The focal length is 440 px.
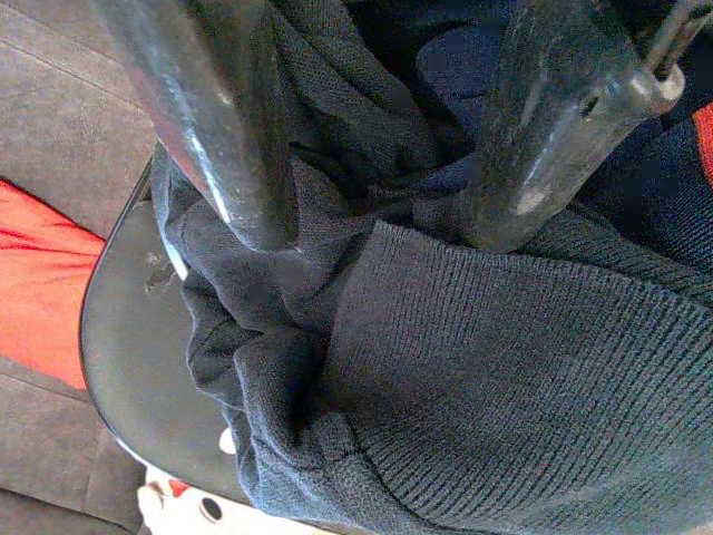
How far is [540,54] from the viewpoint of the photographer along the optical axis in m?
0.062

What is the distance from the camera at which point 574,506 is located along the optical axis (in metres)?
0.095

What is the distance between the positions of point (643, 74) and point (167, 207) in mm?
162

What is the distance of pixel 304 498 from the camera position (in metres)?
0.109

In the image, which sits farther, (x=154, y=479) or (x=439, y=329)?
(x=154, y=479)

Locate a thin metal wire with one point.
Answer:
(674, 33)

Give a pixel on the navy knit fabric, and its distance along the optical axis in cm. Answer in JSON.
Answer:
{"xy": [524, 368], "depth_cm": 9.6}

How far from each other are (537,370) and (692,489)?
1.66 inches

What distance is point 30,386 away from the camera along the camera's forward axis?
2.257 feet

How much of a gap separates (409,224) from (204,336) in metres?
0.095

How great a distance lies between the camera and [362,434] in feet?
0.336

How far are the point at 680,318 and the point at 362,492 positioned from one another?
0.072 metres

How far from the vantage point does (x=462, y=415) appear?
0.327 ft

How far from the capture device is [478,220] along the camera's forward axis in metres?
0.091

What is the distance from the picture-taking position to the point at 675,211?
0.325 feet

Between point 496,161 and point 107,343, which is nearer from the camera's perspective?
point 496,161

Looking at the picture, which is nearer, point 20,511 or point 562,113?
point 562,113

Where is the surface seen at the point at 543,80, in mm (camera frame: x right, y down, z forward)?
(26, -27, 62)

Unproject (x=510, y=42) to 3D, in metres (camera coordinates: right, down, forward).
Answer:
(0.024, -0.036, 0.068)
